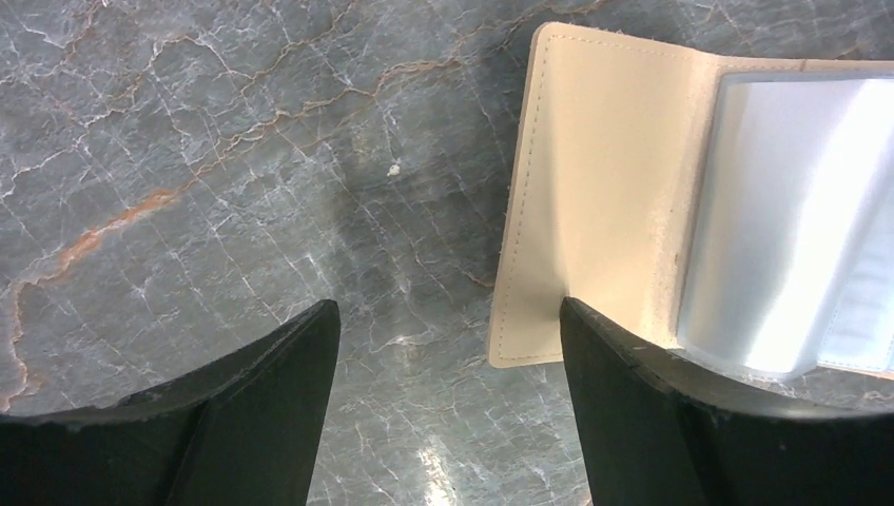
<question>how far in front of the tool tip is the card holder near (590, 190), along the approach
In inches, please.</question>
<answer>1.1 in.</answer>
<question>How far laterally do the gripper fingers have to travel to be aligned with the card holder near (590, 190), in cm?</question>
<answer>4.6 cm to the right.</answer>
